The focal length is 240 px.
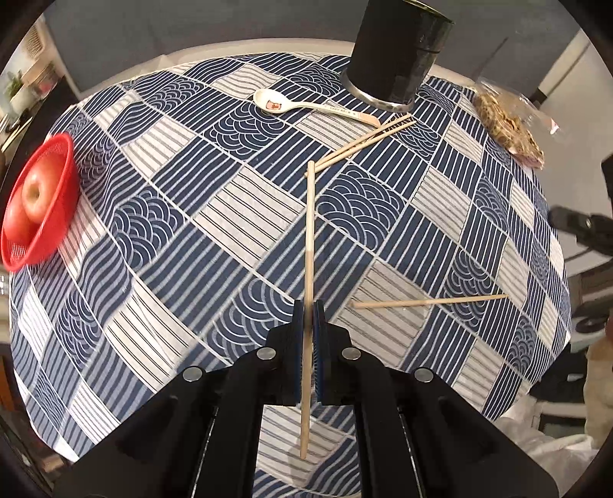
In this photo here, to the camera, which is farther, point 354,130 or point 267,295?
point 354,130

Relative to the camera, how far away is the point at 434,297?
0.651 feet

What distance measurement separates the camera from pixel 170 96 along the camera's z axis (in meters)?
0.235

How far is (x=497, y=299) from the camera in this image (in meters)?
0.208

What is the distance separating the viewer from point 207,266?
7.16 inches

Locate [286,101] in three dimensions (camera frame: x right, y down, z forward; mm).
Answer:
(-23, -173, 237)

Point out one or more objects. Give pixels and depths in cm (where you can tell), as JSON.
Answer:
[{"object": "black utensil cup", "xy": [398, 50]}, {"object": "blue patterned tablecloth", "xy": [191, 229], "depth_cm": 18.9}, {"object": "white spoon", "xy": [306, 105], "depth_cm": 23.3}, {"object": "wooden chopstick", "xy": [308, 229]}, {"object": "red basket", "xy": [38, 199]}]

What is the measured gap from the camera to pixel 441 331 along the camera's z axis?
0.623 ft

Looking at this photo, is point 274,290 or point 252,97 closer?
point 274,290

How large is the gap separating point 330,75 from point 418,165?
0.187 m

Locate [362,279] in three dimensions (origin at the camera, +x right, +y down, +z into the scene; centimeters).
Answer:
(4.8, 2.5, 19.5)

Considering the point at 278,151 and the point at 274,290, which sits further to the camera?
the point at 278,151

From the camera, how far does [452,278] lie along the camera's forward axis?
0.679 feet

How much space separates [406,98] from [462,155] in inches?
4.47

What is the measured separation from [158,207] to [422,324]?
269 mm

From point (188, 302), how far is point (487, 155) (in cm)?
45.3

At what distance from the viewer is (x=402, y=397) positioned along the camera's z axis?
0.061 metres

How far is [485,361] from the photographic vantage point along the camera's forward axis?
185mm
